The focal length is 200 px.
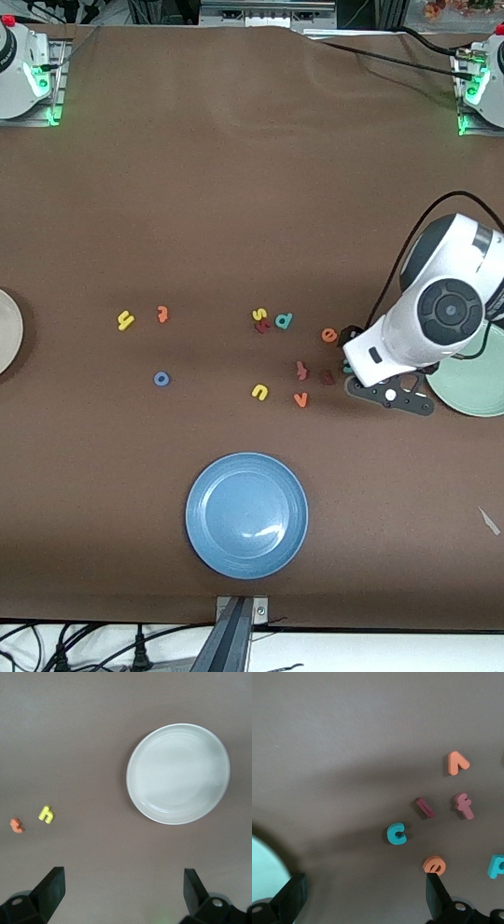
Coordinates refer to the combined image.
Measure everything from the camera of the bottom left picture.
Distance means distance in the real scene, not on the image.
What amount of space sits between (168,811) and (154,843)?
8.8cm

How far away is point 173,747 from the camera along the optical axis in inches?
15.02

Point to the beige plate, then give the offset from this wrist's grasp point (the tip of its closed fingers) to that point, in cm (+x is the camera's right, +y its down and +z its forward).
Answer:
[178,774], offset (10.6, -10.7, 23.7)

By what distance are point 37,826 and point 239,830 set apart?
451mm

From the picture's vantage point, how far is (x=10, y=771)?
0.402 metres

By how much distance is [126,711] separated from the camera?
1.196 ft

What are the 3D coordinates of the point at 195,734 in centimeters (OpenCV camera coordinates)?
(12.7, -11.7, 36.5)

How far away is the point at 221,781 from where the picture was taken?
1.288 ft

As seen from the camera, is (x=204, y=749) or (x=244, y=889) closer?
(x=204, y=749)

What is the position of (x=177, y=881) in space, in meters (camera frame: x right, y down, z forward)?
(0.131, 0.210, 0.503)

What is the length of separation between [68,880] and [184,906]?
0.313m

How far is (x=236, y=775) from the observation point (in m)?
0.407

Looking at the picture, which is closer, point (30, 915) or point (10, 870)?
point (30, 915)

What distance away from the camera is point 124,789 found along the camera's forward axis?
416 millimetres

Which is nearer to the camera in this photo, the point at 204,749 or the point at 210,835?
the point at 204,749

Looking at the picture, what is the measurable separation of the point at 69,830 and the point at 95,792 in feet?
0.346

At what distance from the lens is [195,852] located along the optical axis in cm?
47.3

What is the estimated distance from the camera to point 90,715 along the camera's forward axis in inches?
14.44
